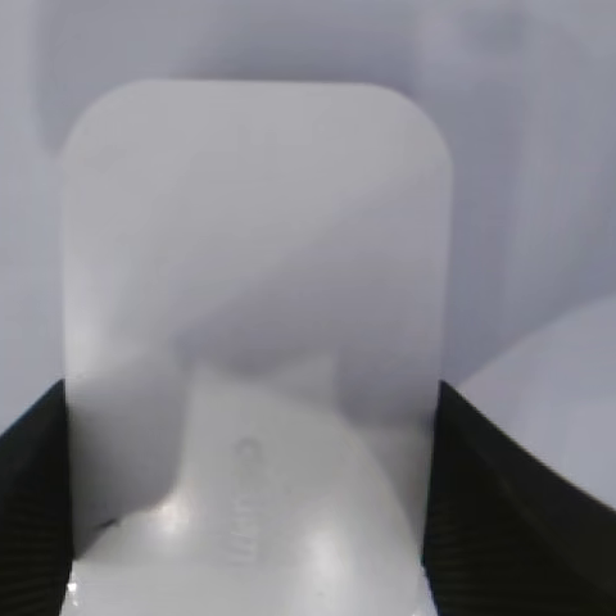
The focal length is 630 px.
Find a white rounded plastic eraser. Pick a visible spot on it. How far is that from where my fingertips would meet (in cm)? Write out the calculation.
Where the fingertips would meet: pixel (247, 416), depth ≈ 12.1 cm
White rounded plastic eraser: pixel (257, 227), depth ≈ 10.0 cm
Forward = object depth − fingertip depth = 10.0 − 12.1 = -2.1 cm
Right of the fingertips ≈ 0.2 cm
Down from the fingertips ≈ -3.4 cm
Distance = √(forward² + right² + down²) = √((-2.1)² + 0.2² + (-3.4)²) = 4.0 cm
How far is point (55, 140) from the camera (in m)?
0.125
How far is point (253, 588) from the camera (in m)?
0.110
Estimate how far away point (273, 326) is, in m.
0.102
